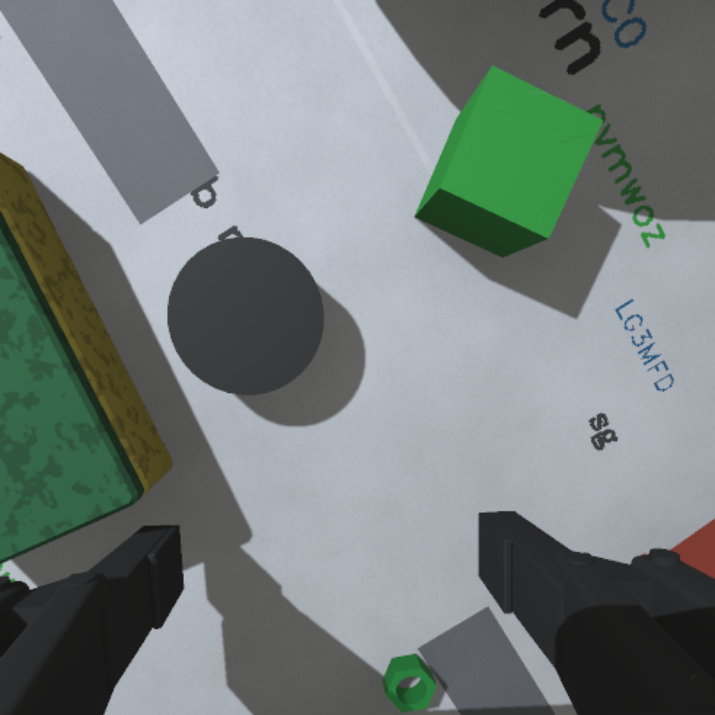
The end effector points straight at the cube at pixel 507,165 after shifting 1.5in to the right and 3.5in up.
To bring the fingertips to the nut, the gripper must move 0.9in to the right, 2.0in down and 0.7in forward.
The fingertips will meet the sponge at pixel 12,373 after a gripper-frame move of 2.6in to the left, 1.8in up and 0.6in back.
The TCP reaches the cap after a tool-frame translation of 0.8in to the left, 2.3in up and 0.0in back.
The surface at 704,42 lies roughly 6.3in from the fingertips.
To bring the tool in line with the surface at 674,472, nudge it right.
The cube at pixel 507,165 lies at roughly 4.2in from the camera.
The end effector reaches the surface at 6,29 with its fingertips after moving 3.1in to the left, 5.0in up and 0.5in forward.
